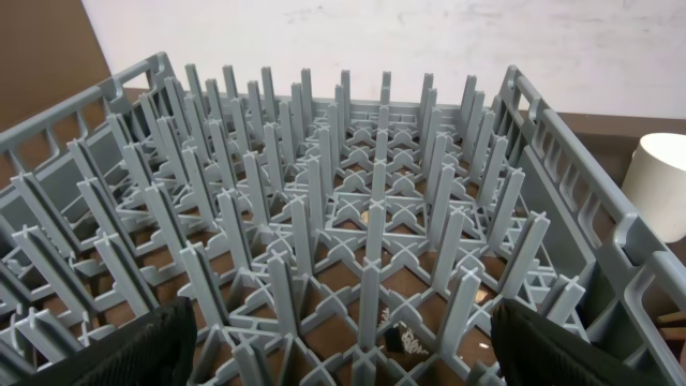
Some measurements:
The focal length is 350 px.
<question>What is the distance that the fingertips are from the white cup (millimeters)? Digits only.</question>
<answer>335</answer>
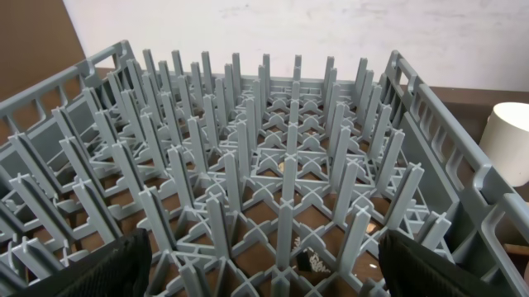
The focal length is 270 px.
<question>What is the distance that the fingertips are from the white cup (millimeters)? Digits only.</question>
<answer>335</answer>
